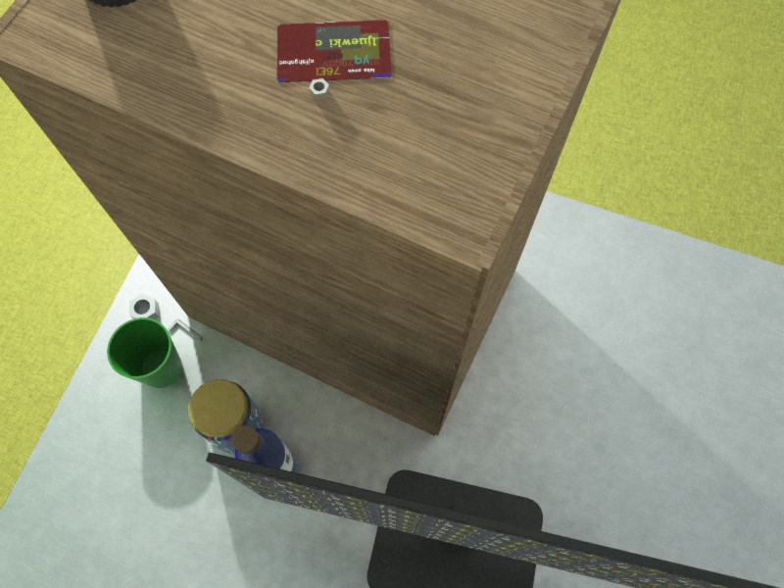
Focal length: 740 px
Camera-wise, the nut near (143, 301) or the spot at (81, 341), which is closer? Answer: nut near (143, 301)
What depth does the camera see the spot at (233, 362) at? Report lengths in cm. Digits only. Answer: 110.5
Is the card near (333, 51) in front of the bottle near (262, 448), as seen from the camera? (yes/no) Answer: yes
i need the depth for the spot at (55, 369)
Report lengths in cm. Digits only. Answer: 174.8
Which is more close to camera, the spot at (125, 325) or the spot at (555, 185)? Answer: spot at (125, 325)
I want to know how far the spot at (773, 457) is from the camera. Report lengths in cm. Digits only. Answer: 105.2
Distance from the spot at (233, 362) to the nut near (143, 301)? Report lengths in cm. Digits only. Answer: 17.1
At what distance from the camera does the spot at (306, 283) appear? Report lengths in cm. Digits only. Answer: 70.1
